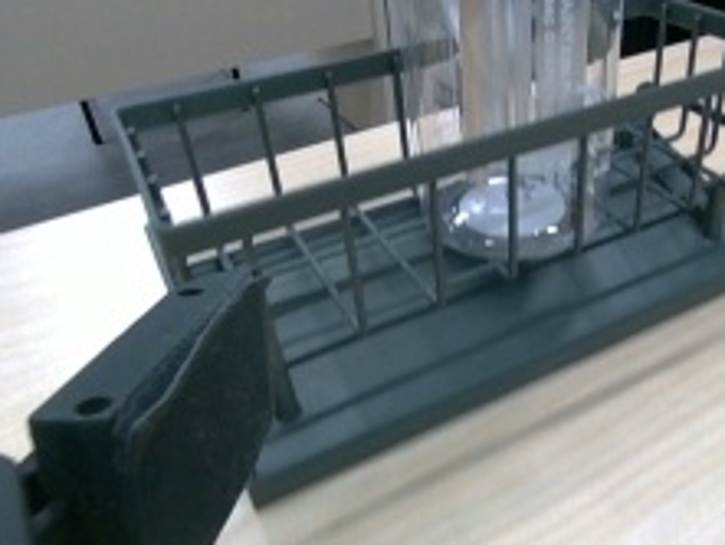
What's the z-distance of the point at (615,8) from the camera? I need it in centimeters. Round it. About 21 cm.
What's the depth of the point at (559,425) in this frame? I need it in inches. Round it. Depth: 10 in.
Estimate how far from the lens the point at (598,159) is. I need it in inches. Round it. That's 9 in.
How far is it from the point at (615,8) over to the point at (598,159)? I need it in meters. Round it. That's roughly 0.05 m.
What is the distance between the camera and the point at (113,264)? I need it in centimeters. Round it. Approximately 37 cm.
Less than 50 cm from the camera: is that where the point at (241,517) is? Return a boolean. true
